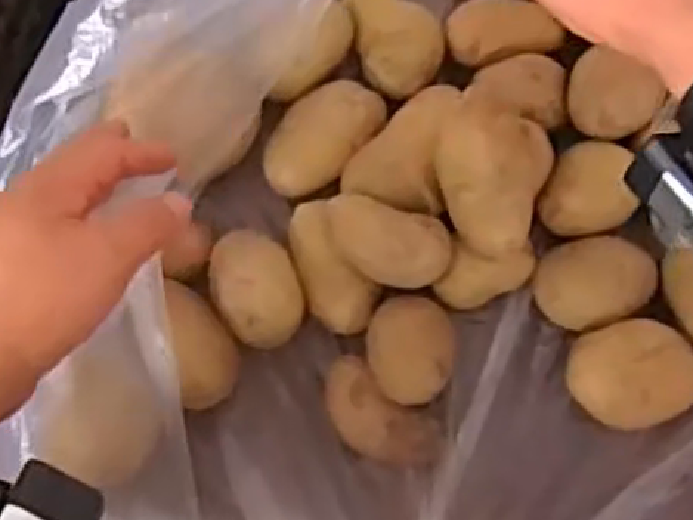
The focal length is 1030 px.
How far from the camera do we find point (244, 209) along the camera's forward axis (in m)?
0.608

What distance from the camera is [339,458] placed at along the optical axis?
1.883ft

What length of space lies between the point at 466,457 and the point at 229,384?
0.136 meters

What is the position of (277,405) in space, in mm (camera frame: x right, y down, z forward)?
(-39, 81, 577)

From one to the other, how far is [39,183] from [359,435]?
228 mm

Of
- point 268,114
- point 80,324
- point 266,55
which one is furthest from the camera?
point 268,114

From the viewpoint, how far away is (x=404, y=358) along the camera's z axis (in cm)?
54.5

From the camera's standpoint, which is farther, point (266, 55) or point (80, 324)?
point (266, 55)

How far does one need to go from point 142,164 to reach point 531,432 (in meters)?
0.261

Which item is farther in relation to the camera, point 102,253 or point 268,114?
point 268,114

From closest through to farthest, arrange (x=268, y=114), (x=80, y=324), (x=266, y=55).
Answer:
(x=80, y=324) → (x=266, y=55) → (x=268, y=114)

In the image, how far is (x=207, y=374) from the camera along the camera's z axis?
55.4 cm

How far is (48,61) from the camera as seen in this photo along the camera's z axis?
521 mm

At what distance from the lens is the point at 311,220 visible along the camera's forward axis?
22.30 inches

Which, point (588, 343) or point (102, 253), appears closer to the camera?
point (102, 253)

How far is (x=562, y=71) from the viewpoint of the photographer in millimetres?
593

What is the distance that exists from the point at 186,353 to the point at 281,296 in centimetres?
5.8

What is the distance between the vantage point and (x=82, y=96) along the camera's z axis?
51.7 cm

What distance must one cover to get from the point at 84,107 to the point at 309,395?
200mm

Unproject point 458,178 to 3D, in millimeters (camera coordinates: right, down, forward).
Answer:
(58, -42, 531)

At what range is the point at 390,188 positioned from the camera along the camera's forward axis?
0.565 meters

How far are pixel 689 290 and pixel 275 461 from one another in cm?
24.4

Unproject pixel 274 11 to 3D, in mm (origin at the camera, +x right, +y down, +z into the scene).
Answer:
(-36, -124, 518)
